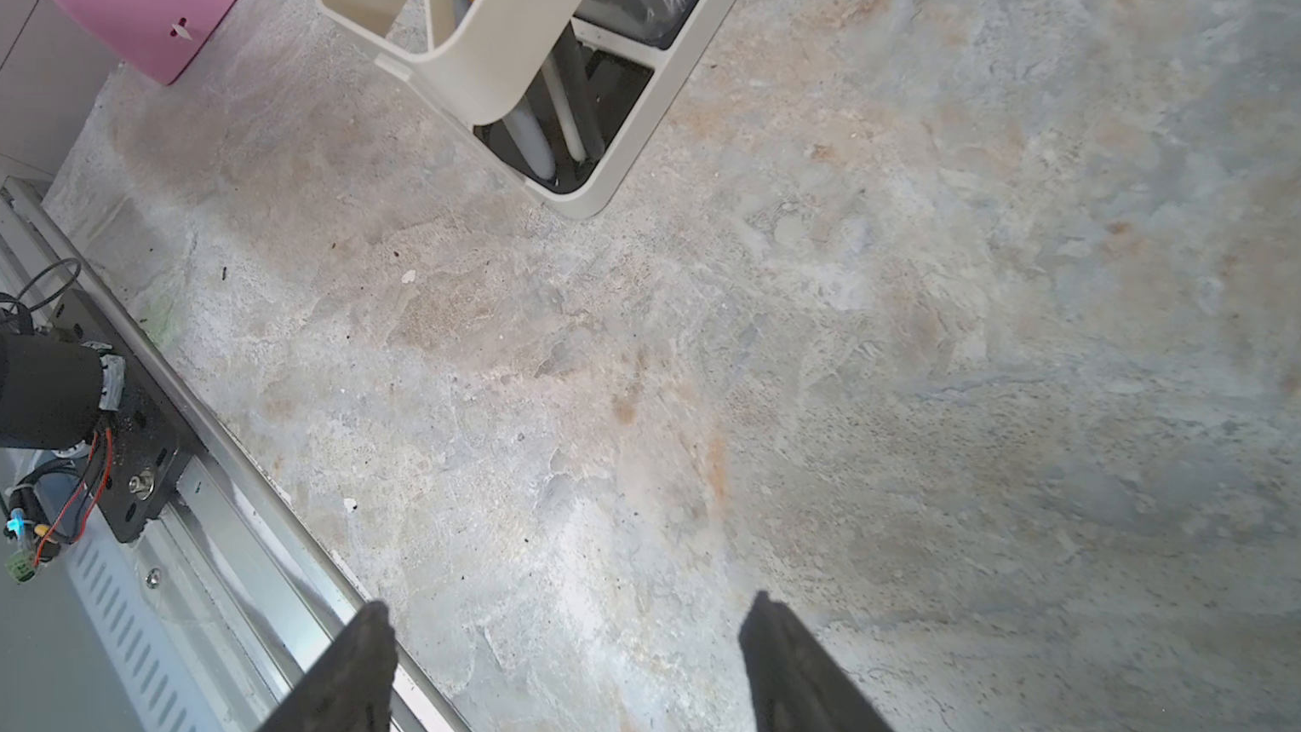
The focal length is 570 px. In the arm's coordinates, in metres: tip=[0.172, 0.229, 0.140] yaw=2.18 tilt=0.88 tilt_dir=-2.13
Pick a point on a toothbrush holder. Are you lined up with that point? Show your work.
Toothbrush holder: at (530, 16)
Spot straight below the gripper: (729, 562)
Offset right in the picture ≈ -0.030 m
Offset up in the picture ≈ 0.155 m
Picture right, in the arm's axes = (cos(yaw), sin(yaw)) = (cos(2.18), sin(2.18)) = (-0.572, 0.820)
Picture up, in the arm's axes = (-sin(yaw), cos(yaw)) = (-0.820, -0.572)
Move = offset right * picture right + offset up * picture up = -0.030 * (-0.572, 0.820) + 0.155 * (-0.820, -0.572) = (-0.110, -0.113) m
Goal = tip + move = (0.172, 0.229) + (-0.110, -0.113) = (0.062, 0.116) m
Length of the move = sqrt((-0.110)^2 + (-0.113)^2) = 0.158 m
Lined up (within 0.02 m)? 0.158 >= 0.02, so no
